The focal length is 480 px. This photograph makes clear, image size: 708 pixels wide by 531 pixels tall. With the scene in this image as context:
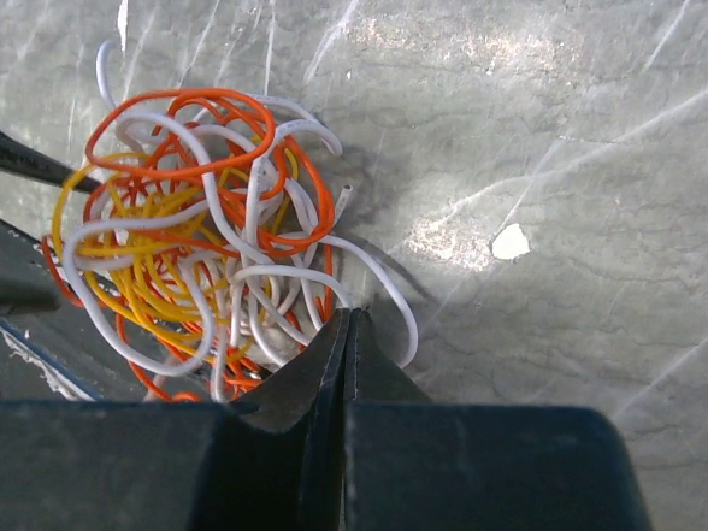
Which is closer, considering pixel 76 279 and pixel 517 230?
pixel 517 230

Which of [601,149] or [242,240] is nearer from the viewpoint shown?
[601,149]

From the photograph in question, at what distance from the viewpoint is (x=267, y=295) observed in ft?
0.534

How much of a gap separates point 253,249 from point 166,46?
0.321ft

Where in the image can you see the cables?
(193, 241)

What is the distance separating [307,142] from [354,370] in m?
0.085

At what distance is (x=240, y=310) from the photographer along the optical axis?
0.157 metres

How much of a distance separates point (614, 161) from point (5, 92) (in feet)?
0.958

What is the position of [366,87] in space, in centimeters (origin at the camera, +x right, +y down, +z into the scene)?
(0.4, -5.2, 13.8)

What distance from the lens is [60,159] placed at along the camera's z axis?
23.4 centimetres

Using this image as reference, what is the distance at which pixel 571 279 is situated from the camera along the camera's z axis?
0.116m

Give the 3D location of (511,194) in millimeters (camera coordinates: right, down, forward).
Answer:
(41, -18, 121)

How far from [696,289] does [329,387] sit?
0.084 metres

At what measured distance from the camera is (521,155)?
0.118 meters

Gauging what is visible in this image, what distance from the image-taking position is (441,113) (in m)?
0.127

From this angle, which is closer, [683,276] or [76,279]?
[683,276]

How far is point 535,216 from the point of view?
4.65 inches

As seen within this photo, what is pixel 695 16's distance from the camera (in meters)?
0.095
